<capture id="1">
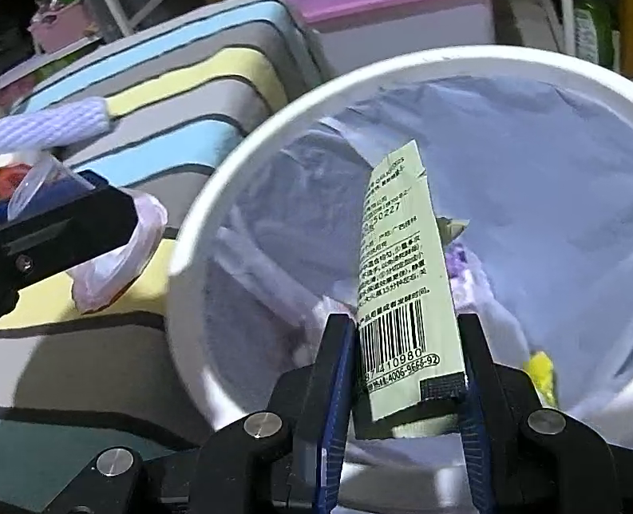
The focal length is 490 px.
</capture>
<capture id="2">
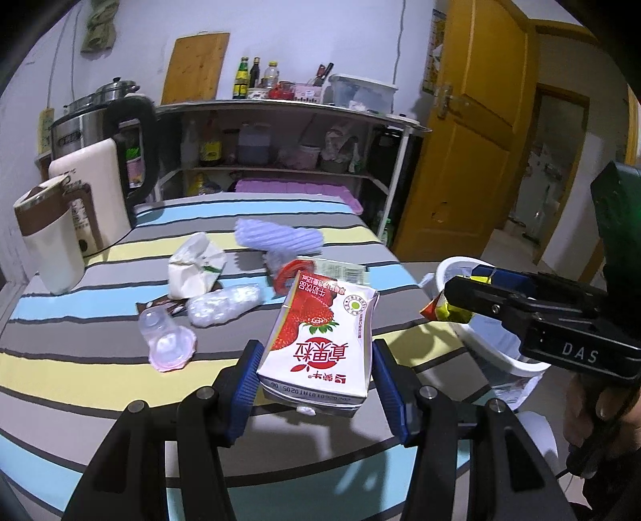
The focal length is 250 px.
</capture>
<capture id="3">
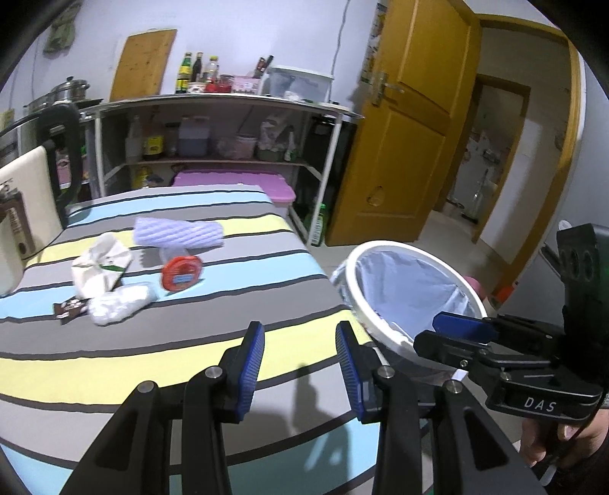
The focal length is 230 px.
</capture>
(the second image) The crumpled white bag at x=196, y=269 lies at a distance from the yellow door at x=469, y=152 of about 1317 millimeters.
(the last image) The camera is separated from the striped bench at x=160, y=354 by 161 millimeters.
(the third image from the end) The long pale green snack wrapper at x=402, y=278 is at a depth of 119 millimeters.
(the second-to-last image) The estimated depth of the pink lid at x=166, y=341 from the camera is 178 millimeters.
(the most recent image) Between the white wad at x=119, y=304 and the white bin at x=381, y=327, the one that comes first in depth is the white wad.
